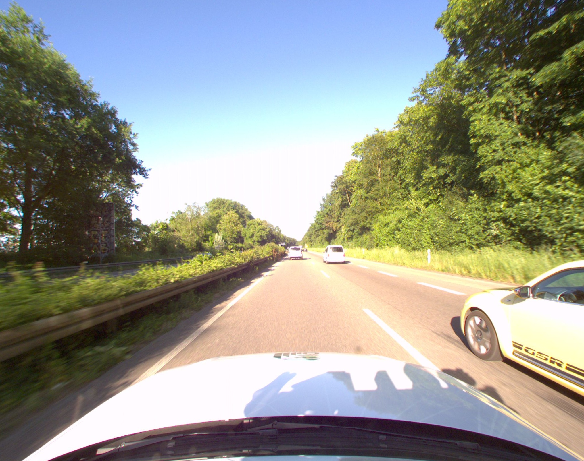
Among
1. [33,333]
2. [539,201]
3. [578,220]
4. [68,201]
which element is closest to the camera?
[33,333]

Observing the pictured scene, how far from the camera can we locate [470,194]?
2103 cm

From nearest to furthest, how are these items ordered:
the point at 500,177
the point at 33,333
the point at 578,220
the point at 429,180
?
the point at 33,333 < the point at 578,220 < the point at 500,177 < the point at 429,180

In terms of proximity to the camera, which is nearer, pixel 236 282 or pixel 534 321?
pixel 534 321

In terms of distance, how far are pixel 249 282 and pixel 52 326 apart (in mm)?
9096

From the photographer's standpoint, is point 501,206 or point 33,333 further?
point 501,206

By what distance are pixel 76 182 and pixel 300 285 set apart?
2534cm

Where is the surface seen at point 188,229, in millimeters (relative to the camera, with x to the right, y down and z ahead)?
(-22132, -109, 59539)

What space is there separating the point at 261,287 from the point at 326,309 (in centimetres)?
456

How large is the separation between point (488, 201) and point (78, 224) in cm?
3482

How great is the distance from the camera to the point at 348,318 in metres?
5.95

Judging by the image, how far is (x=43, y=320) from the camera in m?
3.11

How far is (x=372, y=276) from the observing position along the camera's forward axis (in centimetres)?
1440

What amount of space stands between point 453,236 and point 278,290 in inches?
608

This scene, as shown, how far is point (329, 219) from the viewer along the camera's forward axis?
79.7m

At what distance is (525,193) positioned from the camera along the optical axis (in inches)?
564

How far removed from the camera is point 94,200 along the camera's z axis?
79.5 feet

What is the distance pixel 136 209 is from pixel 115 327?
3799 cm

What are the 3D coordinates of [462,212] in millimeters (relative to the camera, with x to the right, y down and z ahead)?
(12063, -1235, 19854)

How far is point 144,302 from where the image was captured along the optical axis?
534cm

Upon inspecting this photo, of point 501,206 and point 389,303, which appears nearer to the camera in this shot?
point 389,303

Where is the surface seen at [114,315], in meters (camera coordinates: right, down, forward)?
(-2.91, 1.39, 4.49)

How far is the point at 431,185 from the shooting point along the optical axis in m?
31.6
